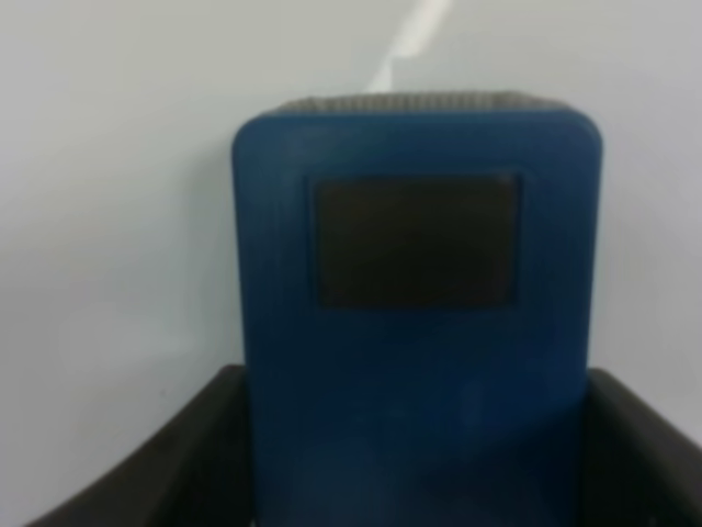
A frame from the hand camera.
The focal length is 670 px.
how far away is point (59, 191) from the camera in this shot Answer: 11.4 cm
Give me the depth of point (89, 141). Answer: 11.2 cm
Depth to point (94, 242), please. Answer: 11.4 cm
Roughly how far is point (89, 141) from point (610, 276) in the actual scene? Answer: 8.7 cm
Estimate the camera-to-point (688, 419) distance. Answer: 10.6 cm
